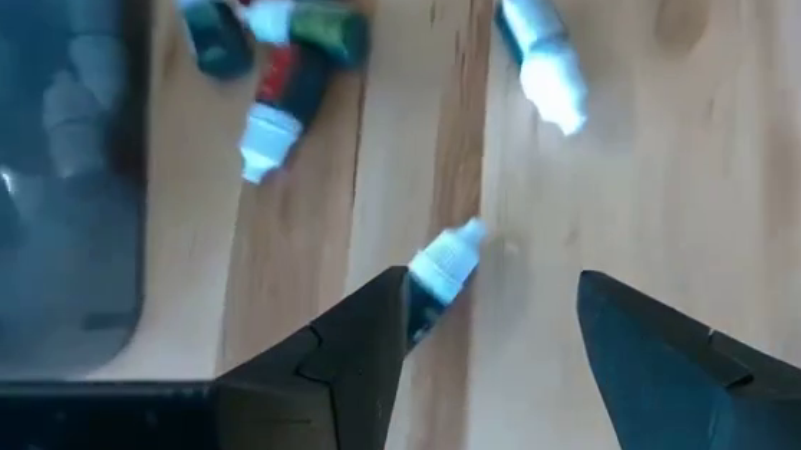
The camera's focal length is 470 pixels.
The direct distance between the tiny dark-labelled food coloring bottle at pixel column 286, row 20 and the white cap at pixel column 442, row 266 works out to 4 inches.
